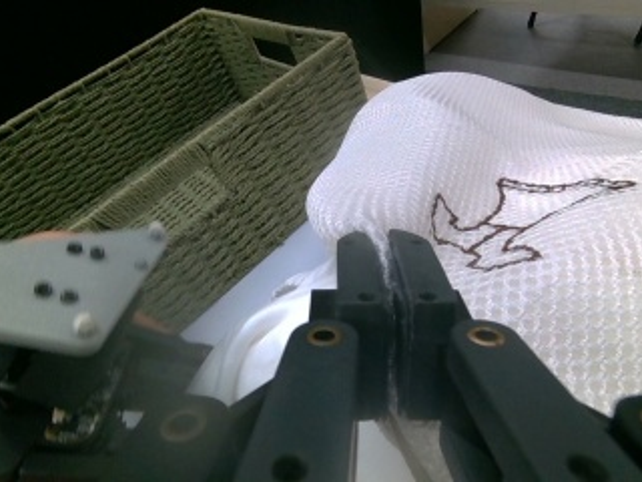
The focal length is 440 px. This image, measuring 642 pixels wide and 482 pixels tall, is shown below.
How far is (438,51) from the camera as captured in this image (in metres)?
1.78

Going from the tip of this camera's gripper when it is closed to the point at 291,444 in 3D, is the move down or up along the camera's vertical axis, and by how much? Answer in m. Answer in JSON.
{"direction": "down", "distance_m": 0.017}

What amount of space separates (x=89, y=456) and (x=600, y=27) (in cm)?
196.9

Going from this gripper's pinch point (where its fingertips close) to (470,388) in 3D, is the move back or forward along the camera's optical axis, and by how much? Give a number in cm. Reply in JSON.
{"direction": "back", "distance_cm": 4.9}

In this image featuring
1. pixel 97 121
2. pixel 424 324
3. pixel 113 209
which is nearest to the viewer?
pixel 424 324

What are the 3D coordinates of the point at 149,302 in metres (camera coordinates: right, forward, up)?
(-0.125, 0.325, -0.045)

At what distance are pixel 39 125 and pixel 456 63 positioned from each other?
159.3 centimetres

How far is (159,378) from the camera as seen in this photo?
191 mm

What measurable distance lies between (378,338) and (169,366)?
0.14 meters

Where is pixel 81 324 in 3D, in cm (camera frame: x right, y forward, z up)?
(-6.6, 12.3, -2.3)

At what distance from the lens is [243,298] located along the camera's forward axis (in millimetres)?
356

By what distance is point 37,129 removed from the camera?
0.45m

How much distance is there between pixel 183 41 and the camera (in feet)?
1.66

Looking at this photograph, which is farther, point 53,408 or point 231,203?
point 231,203

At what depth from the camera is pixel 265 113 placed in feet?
1.06

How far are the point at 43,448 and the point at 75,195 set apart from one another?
407 millimetres

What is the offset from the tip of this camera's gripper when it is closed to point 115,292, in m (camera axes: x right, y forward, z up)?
(-0.079, 0.028, -0.010)

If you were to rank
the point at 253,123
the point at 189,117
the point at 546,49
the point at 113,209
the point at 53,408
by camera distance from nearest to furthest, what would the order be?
the point at 53,408 → the point at 113,209 → the point at 253,123 → the point at 189,117 → the point at 546,49

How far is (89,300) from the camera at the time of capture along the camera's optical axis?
0.13m

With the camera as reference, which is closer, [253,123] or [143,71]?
[253,123]

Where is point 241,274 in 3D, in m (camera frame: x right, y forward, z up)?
(-0.065, 0.368, -0.028)

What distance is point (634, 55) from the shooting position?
138.3cm

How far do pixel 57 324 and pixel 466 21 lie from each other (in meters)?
2.12

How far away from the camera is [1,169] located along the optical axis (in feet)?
1.46

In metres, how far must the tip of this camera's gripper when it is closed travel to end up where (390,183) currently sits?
0.06

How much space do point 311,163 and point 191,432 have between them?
0.32 metres

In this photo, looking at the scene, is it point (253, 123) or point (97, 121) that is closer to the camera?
point (253, 123)
